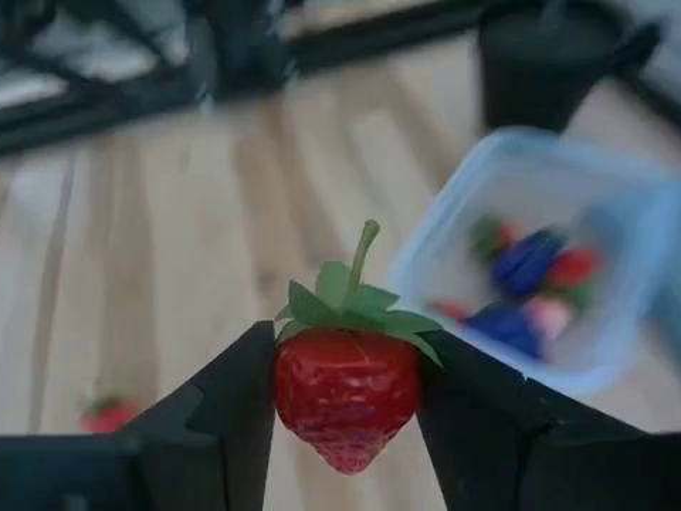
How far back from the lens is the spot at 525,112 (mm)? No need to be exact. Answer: The spot at 525,112 sits about 420 mm away.
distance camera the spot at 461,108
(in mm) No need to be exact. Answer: It's about 500 mm away.
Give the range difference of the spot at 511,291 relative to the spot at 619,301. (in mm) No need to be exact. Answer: Depth difference is 69 mm.
